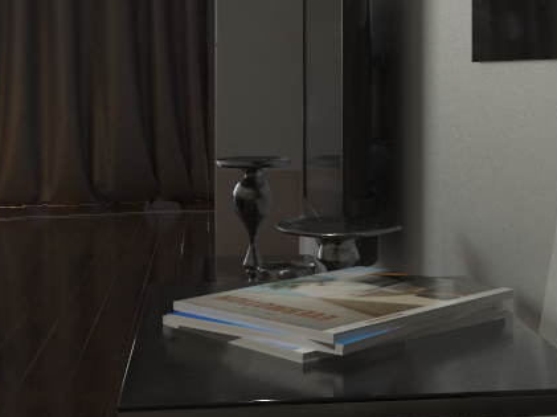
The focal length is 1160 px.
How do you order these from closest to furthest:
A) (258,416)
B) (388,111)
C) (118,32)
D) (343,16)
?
1. (258,416)
2. (343,16)
3. (388,111)
4. (118,32)

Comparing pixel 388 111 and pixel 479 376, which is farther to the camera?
pixel 388 111

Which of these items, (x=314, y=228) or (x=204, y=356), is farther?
(x=314, y=228)

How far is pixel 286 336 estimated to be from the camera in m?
1.23

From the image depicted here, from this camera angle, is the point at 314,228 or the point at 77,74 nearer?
the point at 314,228

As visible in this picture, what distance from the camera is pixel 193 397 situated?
1.09m

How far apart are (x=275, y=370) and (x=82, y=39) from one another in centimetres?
653

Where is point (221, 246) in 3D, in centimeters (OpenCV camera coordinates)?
(-26, 17, 544)

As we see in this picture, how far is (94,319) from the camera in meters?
4.15

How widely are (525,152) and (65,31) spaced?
6081 millimetres

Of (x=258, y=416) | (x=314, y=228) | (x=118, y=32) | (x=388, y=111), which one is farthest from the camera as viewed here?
(x=118, y=32)

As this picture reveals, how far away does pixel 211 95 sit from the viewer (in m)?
7.52

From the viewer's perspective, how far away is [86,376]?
11.1ft

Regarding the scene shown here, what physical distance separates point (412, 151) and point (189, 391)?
1.39 metres

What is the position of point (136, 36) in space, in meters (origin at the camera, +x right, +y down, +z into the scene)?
(-0.91, -1.11, 7.51)

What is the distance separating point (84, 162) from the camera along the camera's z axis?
761 centimetres

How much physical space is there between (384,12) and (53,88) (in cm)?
496

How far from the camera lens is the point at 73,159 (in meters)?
7.48

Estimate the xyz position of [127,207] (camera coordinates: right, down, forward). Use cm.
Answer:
(-95, -2, 750)

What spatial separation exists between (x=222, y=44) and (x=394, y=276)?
2809mm

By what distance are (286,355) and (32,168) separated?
6473 millimetres

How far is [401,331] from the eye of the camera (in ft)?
4.15

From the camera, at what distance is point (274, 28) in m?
4.22
